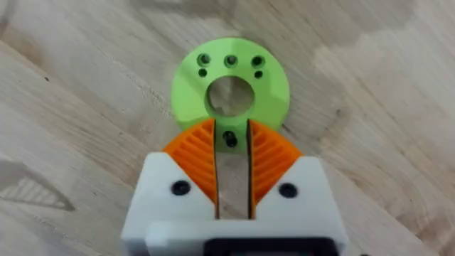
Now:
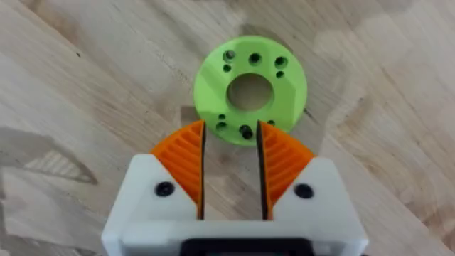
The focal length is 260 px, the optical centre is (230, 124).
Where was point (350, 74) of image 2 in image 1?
[325, 86]
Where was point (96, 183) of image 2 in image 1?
[72, 209]
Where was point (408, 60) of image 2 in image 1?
[383, 69]
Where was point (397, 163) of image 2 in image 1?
[383, 175]
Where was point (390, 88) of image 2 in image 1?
[368, 98]
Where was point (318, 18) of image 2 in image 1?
[287, 31]
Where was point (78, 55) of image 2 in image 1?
[47, 79]
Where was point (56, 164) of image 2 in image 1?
[30, 191]
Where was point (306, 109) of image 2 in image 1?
[283, 123]
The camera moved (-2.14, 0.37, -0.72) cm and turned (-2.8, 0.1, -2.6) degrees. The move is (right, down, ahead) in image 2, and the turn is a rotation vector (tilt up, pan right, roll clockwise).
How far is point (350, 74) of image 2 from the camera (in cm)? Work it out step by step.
In image 1: (325, 86)
Lens distortion: small
With the camera's turn undone = (325, 86) rotated by (2.8, -0.1, 2.6) degrees = (327, 77)
Shift in x = 327 - 350 = -23 px
Pixels from centre = 327 - 230 = 97 px
Depth = (focal length × move right - pixels from centre × move ahead) / shift = (260 × (-2.14) - 97 × (-0.72)) / (-23) = (-556.4 - (-69.84)) / (-23) = -486.56 / (-23) = 21.2 cm
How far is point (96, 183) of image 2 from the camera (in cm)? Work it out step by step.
In image 1: (72, 209)
Lens distortion: small
With the camera's turn undone = (72, 209) rotated by (2.8, -0.1, 2.6) degrees = (70, 188)
Shift in x = 70 - 96 = -26 px
Pixels from centre = 70 - 230 = -160 px
Depth = (focal length × move right - pixels from centre × move ahead) / shift = (260 × (-2.14) - (-160) × (-0.72)) / (-26) = (-556.4 - 115.2) / (-26) = -671.6 / (-26) = 25.8 cm
